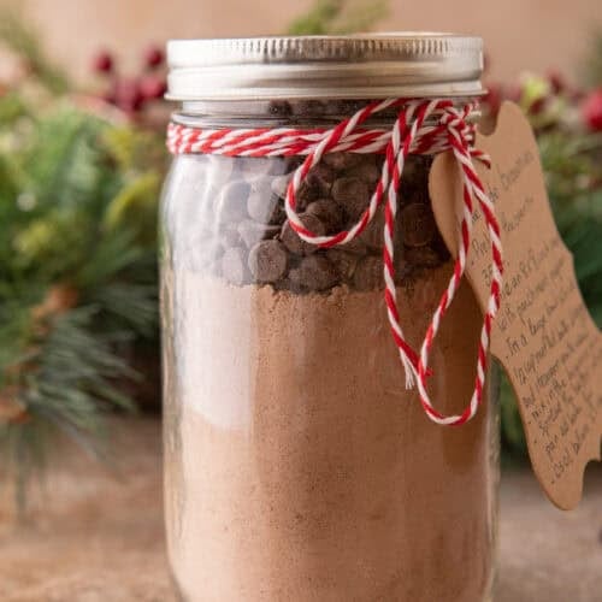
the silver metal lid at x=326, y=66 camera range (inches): 16.1
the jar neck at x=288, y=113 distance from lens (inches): 16.7
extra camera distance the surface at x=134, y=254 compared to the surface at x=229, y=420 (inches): 7.2
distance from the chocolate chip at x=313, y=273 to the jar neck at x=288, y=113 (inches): 1.8
